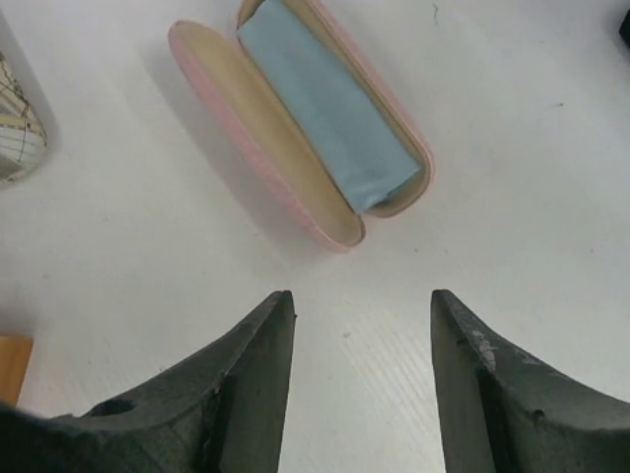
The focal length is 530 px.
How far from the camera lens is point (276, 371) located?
0.387ft

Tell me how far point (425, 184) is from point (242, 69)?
131 mm

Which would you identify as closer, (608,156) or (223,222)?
(223,222)

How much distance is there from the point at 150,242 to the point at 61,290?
52 mm

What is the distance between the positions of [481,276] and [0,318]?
0.912 feet

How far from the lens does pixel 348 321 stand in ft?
1.05

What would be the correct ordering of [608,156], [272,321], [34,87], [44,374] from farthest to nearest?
[608,156]
[34,87]
[44,374]
[272,321]

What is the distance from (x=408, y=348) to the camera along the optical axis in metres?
0.32

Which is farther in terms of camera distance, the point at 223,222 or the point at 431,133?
the point at 431,133

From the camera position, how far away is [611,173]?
1.194 feet

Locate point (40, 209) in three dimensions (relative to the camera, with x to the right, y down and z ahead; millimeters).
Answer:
(-153, -15, 310)

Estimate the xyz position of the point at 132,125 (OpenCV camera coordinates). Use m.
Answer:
(-0.108, -0.066, 0.326)

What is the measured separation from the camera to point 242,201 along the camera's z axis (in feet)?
1.07

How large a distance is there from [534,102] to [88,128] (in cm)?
29.4

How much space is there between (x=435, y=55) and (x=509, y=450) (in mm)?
341

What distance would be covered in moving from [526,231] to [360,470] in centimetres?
18.6

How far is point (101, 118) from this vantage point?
32.4cm

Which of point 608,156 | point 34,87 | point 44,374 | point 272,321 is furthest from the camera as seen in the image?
point 608,156

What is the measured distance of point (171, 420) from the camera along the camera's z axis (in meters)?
0.06

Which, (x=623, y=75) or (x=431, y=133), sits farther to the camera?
(x=623, y=75)

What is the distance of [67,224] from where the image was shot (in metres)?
0.31

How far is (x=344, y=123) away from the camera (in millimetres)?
318

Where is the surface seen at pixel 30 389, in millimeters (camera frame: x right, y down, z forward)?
(-149, 80, 293)
